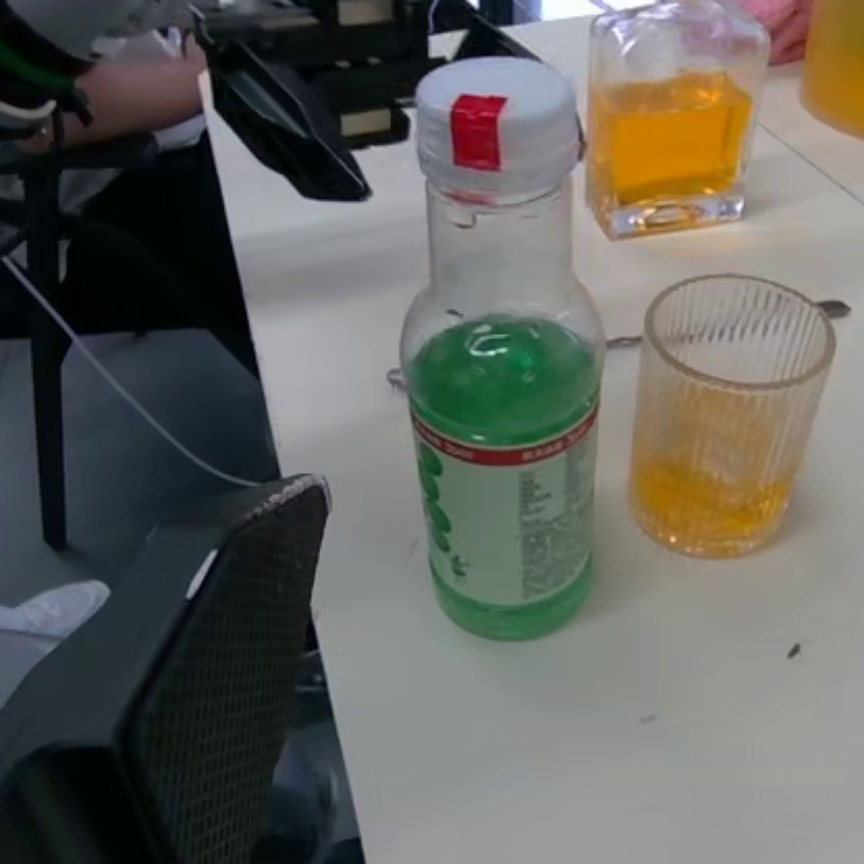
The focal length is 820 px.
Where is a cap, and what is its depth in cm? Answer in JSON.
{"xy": [497, 117], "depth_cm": 17.9}
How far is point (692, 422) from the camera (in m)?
0.284
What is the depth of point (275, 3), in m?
0.289
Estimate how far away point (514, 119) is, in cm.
18.0
